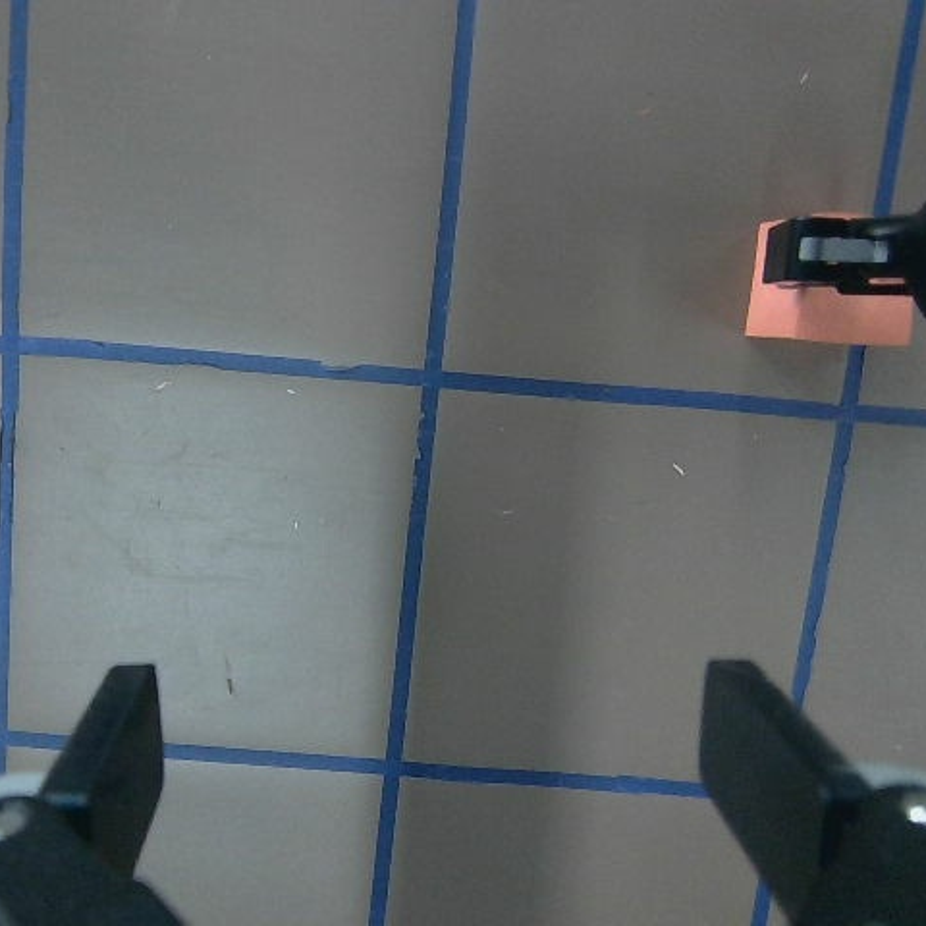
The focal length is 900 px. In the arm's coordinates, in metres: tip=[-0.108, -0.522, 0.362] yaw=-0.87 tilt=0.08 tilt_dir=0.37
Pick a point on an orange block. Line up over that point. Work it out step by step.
Orange block: at (834, 303)
Spot straight below the gripper: (383, 445)
Error right in the picture ≈ 0.226 m
Error up in the picture ≈ 0.074 m
Picture right, in the arm's axes = (cos(yaw), sin(yaw)) = (cos(-0.87), sin(-0.87)) = (0.645, -0.764)
Picture up, in the arm's axes = (-sin(yaw), cos(yaw)) = (0.764, 0.645)
Move = error right × picture right + error up × picture up = 0.226 × (0.645, -0.764) + 0.074 × (0.764, 0.645) = (0.202, -0.125) m
Goal = tip + move = (-0.108, -0.522) + (0.202, -0.125) = (0.094, -0.647) m
Length of the move = √(0.202² + (-0.125)²) = 0.238 m
Already lined up (within 0.02 m)? 0.238 ≥ 0.02, so no
